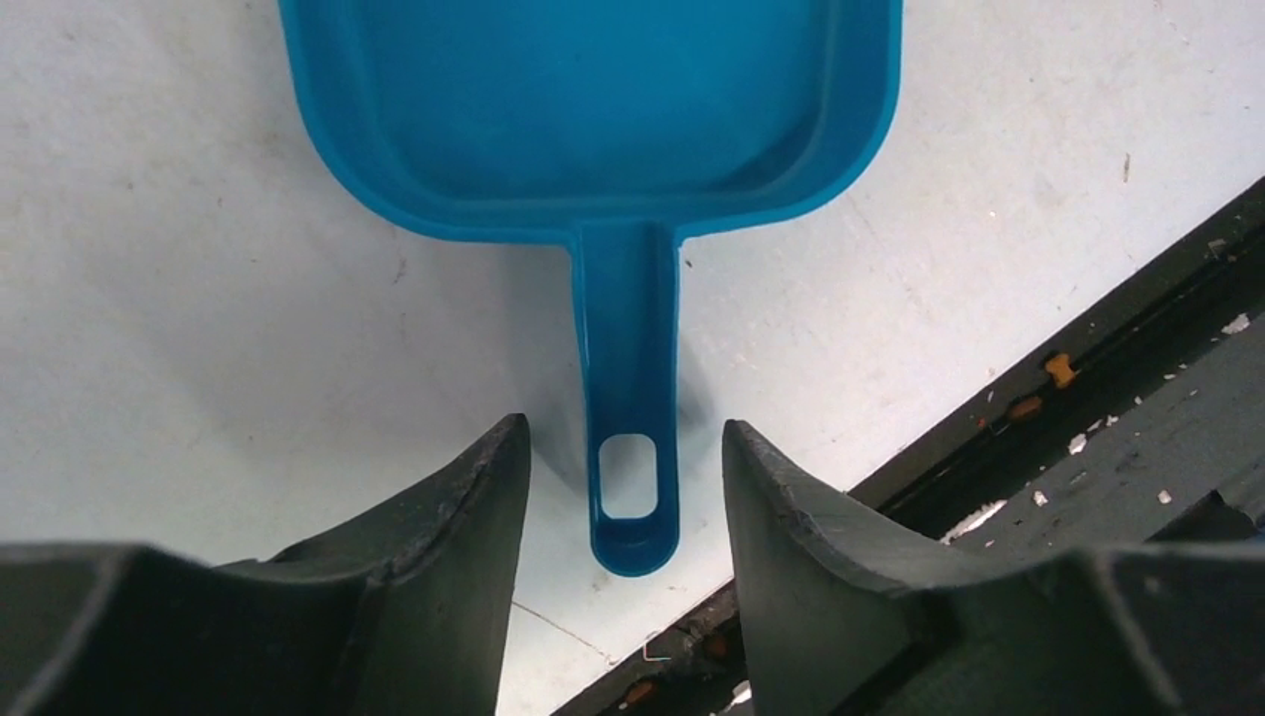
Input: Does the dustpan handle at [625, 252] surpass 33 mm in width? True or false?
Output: false
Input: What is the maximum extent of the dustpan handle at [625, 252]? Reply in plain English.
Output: About 81 mm, I think.
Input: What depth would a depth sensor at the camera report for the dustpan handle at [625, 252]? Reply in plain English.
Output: Its depth is about 133 mm.
